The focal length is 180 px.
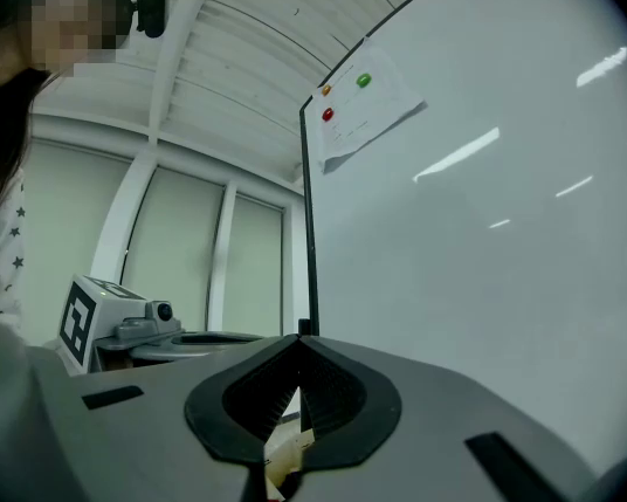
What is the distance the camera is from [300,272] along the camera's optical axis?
2020 millimetres

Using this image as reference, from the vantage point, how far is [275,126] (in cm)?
153.2

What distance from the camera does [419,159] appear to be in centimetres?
16.8

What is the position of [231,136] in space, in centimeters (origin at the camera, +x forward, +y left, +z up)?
(153.7, 85.1, 121.1)

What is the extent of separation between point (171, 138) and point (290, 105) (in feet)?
4.00

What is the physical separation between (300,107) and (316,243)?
1717 millimetres

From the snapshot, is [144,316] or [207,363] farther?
[144,316]

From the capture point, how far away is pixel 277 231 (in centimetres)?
219.1

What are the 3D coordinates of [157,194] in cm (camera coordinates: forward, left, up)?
(132.3, 153.5, 55.3)

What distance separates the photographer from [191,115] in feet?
4.04

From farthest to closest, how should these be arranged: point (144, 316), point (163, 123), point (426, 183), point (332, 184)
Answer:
1. point (163, 123)
2. point (332, 184)
3. point (426, 183)
4. point (144, 316)

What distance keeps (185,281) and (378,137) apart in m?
1.74

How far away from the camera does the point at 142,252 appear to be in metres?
1.15

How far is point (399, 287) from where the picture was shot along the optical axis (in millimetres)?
172

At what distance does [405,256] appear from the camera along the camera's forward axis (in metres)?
0.17

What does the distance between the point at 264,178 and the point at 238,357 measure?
88.27 inches

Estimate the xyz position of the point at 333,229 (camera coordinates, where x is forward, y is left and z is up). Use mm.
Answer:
(262, -31, 31)

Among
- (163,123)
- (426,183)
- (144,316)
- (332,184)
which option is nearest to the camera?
(144,316)

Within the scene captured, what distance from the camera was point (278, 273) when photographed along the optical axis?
6.677ft

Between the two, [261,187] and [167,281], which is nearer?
[167,281]

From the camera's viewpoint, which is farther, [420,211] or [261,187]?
[261,187]

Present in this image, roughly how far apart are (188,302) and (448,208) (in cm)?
177.3

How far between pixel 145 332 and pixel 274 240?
2055mm
